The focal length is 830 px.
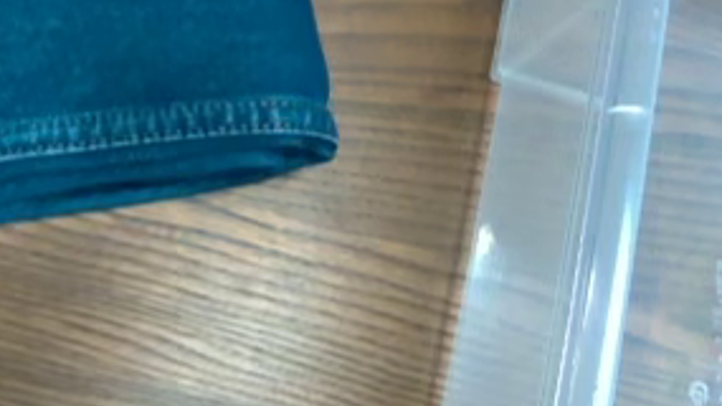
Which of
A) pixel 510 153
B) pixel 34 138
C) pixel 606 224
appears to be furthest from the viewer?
pixel 510 153

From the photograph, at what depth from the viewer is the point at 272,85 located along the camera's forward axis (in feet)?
0.861

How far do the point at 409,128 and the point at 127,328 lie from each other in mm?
136

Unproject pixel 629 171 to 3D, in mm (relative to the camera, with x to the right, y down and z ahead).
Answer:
(64, -7, 207)

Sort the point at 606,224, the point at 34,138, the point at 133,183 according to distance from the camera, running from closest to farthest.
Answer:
the point at 606,224
the point at 34,138
the point at 133,183

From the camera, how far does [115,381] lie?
0.286 meters

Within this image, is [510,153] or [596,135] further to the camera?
[510,153]

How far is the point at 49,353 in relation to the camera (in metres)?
0.281

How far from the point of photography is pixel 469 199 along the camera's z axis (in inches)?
13.35

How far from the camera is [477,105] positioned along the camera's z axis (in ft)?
1.146

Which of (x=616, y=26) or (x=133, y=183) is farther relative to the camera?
(x=133, y=183)

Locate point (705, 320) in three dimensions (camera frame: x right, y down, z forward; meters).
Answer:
(0.140, 0.049, 0.356)

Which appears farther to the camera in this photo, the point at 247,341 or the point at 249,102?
the point at 247,341

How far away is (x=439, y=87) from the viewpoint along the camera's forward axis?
1.135 ft

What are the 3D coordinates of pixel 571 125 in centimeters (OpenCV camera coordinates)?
(6.1, -2.3, 25.4)

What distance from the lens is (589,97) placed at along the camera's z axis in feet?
0.777

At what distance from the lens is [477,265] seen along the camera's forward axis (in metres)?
0.330

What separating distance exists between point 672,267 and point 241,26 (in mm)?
208

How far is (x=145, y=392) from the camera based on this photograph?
28.8cm

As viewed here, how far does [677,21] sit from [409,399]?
0.205m

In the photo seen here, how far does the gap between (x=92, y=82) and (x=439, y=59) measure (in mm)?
153

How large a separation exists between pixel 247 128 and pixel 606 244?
0.114m

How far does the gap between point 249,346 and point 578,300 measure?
0.140 meters
